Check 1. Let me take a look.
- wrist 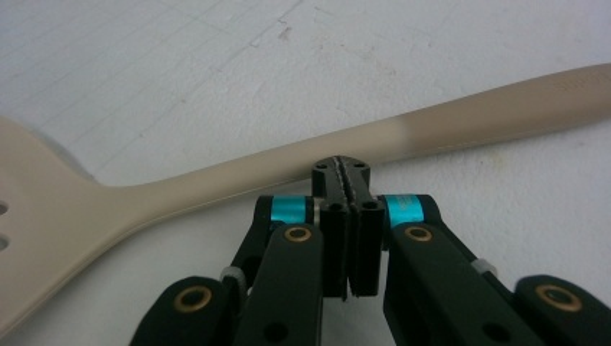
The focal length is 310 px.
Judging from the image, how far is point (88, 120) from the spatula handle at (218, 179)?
About 8 cm.
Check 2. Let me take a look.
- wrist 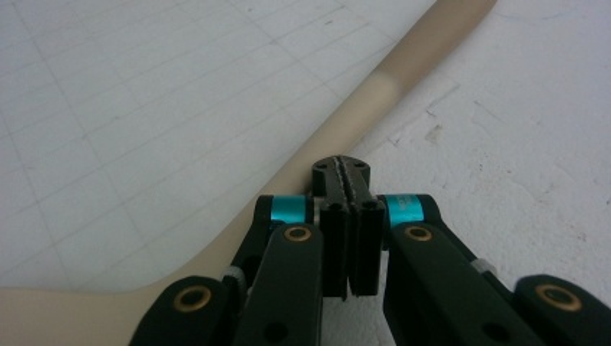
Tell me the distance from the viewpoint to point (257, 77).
About 14 cm.
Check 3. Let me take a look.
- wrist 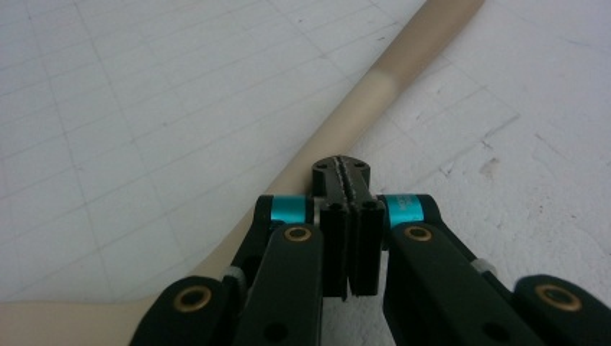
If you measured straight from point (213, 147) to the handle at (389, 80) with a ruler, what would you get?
About 8 cm.
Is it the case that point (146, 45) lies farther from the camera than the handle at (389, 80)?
Yes.
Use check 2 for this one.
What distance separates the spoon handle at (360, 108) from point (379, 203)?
About 5 cm.
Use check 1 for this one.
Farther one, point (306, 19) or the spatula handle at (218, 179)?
Point (306, 19).
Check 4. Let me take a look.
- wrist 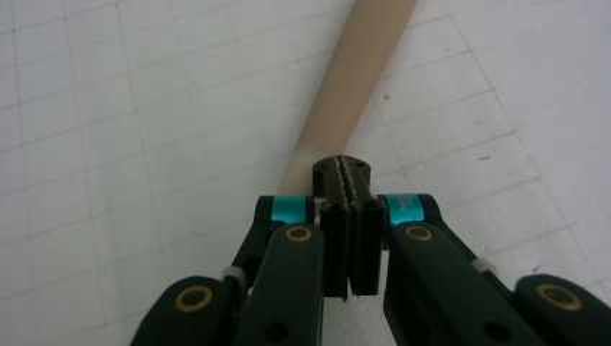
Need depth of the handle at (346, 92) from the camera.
About 11 cm.
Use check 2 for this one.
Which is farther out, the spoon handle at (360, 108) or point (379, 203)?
The spoon handle at (360, 108).
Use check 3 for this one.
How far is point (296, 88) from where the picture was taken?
About 14 cm.
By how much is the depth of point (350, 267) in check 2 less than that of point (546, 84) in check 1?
5 cm.
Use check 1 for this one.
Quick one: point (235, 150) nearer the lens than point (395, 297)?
No.
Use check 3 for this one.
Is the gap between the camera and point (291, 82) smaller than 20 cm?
Yes.
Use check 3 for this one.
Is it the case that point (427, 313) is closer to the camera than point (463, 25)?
Yes.
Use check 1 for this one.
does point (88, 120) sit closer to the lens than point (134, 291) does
No.
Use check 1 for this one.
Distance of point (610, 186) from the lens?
About 12 cm.
